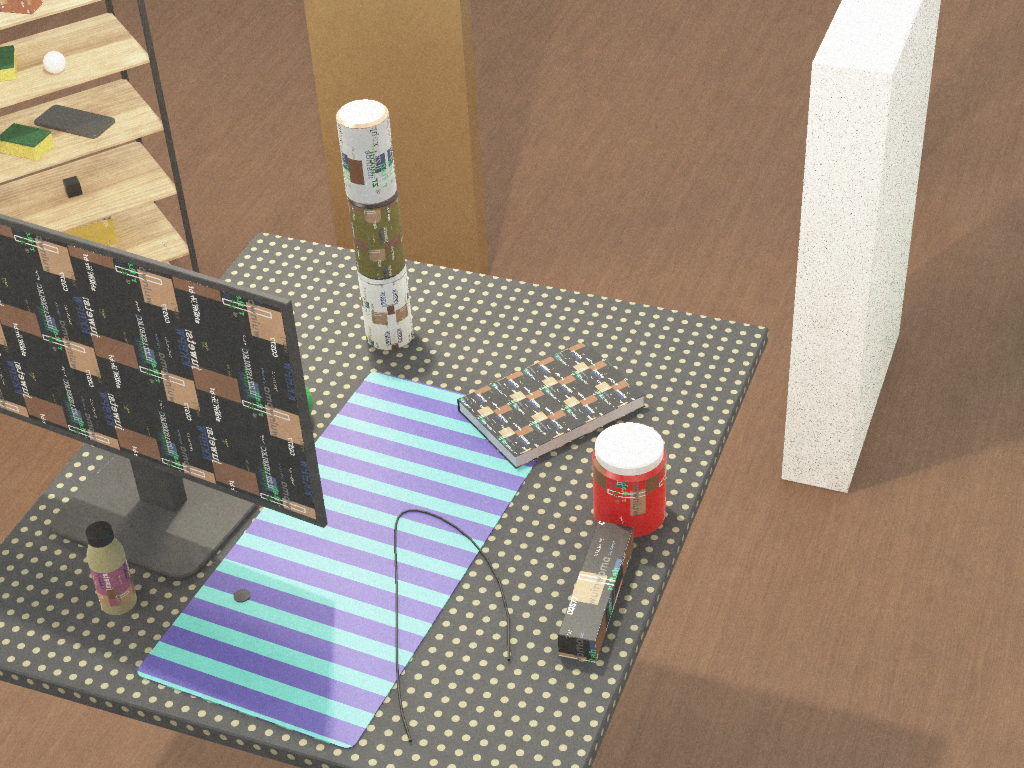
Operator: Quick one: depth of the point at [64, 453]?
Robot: 11ft
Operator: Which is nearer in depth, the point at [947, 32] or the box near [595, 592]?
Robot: the box near [595, 592]
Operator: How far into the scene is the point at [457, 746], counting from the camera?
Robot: 6ft
